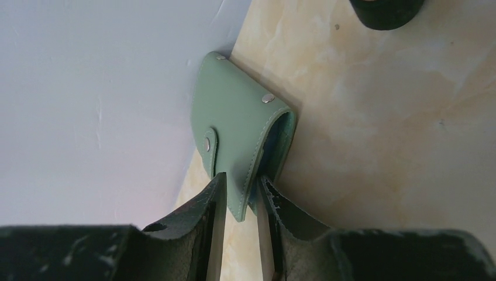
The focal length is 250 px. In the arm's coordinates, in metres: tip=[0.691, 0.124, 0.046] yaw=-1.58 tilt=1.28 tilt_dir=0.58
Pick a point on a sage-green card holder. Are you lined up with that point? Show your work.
Sage-green card holder: pixel (243, 120)
Going straight down, the gripper lands at: (241, 177)
Error right in the image ≈ 0.007 m
Error up in the image ≈ 0.032 m
Image right, in the arm's axes = (cos(yaw), sin(yaw)) = (cos(-1.58), sin(-1.58)) = (-0.009, -1.000)
Image up, in the arm's axes = (-sin(yaw), cos(yaw)) = (1.000, -0.009)
Move = error right × image right + error up × image up = 0.007 × (-0.009, -1.000) + 0.032 × (1.000, -0.009) = (0.032, -0.007) m
Target = tip + move = (0.691, 0.124) + (0.032, -0.007) = (0.723, 0.117) m
Distance to move = √(0.032² + (-0.007)²) = 0.033 m
Lined up (within 0.02 m)? 0.033 ≥ 0.02, so no
